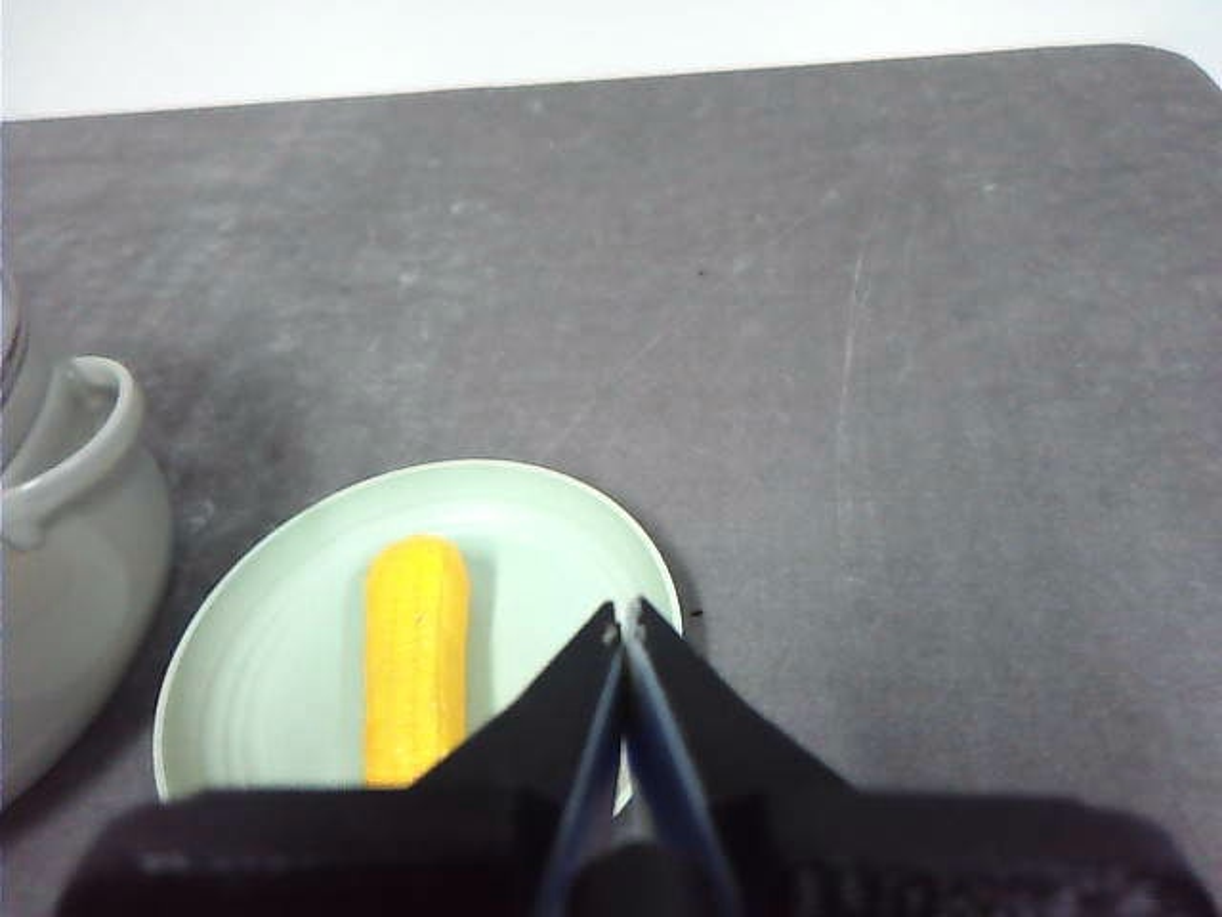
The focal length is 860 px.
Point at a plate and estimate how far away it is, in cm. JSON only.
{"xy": [260, 702], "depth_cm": 34.8}
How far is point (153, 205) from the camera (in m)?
0.655
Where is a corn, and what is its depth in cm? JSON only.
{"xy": [417, 591], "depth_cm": 33.5}
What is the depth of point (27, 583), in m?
0.292
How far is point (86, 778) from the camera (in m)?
0.338
